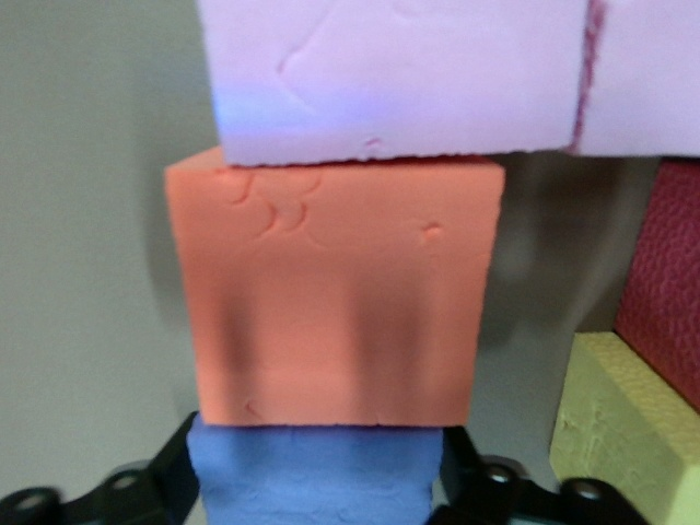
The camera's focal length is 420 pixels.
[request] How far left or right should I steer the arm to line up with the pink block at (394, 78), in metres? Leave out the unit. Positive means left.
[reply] -0.017
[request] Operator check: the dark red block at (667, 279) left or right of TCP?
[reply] right
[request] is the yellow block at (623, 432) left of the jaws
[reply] No.
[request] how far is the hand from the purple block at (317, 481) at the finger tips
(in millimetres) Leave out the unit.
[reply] 53
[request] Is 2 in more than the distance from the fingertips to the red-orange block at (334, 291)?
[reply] No.
